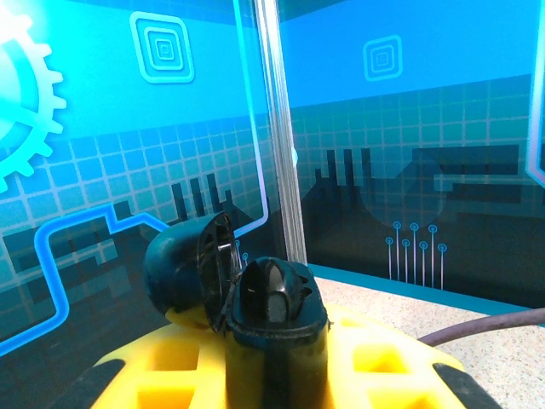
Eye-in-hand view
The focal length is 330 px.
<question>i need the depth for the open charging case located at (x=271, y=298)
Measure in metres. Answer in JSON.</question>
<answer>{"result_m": 0.059}</answer>
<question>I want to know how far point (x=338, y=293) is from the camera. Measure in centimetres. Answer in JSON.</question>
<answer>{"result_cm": 72.6}</answer>
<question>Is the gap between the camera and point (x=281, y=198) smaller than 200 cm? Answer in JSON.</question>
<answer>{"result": true}</answer>
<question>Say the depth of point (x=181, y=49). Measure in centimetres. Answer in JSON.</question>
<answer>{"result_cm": 61.8}</answer>
